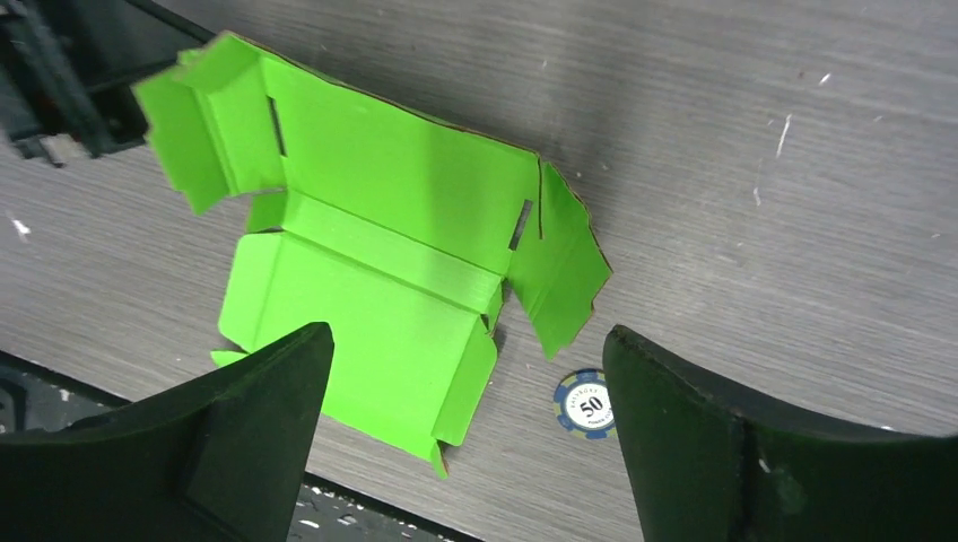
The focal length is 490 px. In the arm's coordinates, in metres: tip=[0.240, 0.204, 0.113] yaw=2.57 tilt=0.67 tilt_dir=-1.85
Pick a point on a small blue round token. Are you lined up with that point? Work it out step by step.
Small blue round token: at (580, 400)
Where the gripper would land if it went straight down: (509, 269)
Gap right in the image ≈ 0.037 m
Gap up in the image ≈ -0.070 m
Image right, in the arm's axes = (cos(yaw), sin(yaw)) = (cos(2.57), sin(2.57)) = (-0.841, 0.541)
Image up, in the arm's axes = (-sin(yaw), cos(yaw)) = (-0.541, -0.841)
Move = gap right × image right + gap up × image up = 0.037 × (-0.841, 0.541) + (-0.070) × (-0.541, -0.841) = (0.007, 0.079) m
New position = tip + move = (0.240, 0.204) + (0.007, 0.079) = (0.247, 0.283) m
Length of the move = √(0.007² + 0.079²) = 0.079 m
Lined up (within 0.02 m)? 0.079 ≥ 0.02, so no
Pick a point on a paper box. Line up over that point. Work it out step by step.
Paper box: at (410, 213)
Where the gripper would land if it went straight down: (509, 269)
Gap right in the image ≈ -0.049 m
Gap up in the image ≈ 0.027 m
Image right, in the arm's axes = (cos(yaw), sin(yaw)) = (cos(2.57), sin(2.57)) = (-0.841, 0.541)
Image up, in the arm's axes = (-sin(yaw), cos(yaw)) = (-0.541, -0.841)
Move = gap right × image right + gap up × image up = -0.049 × (-0.841, 0.541) + 0.027 × (-0.541, -0.841) = (0.027, -0.049) m
New position = tip + move = (0.240, 0.204) + (0.027, -0.049) = (0.267, 0.155) m
Length of the move = √(0.027² + (-0.049)²) = 0.056 m
Lined up before moving (within 0.02 m)? 0.056 ≥ 0.02, so no
